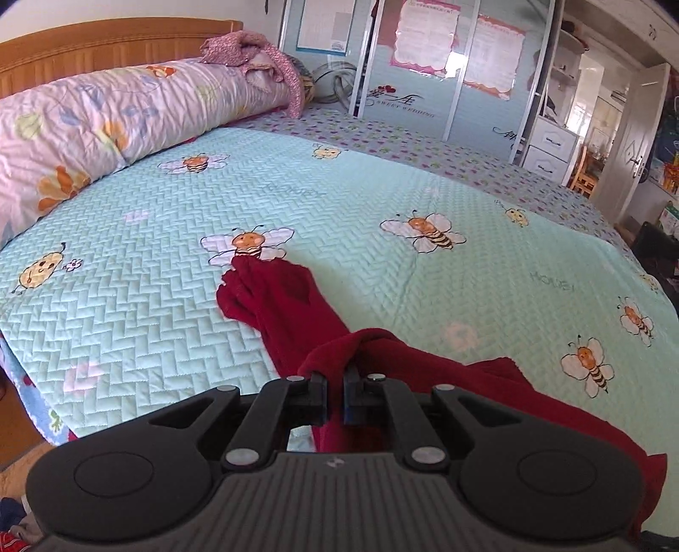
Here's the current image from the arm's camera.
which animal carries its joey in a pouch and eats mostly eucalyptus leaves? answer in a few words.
the koala
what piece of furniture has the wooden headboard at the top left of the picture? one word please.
bed
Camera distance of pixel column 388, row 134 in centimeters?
118.6 cm or so.
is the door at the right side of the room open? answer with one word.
yes
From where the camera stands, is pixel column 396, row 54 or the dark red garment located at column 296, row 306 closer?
The dark red garment located at column 296, row 306, it seems.
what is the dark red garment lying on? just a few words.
the light green quilted bed cover
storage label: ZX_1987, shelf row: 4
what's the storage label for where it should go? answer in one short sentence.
the storage label is ZX_1987.
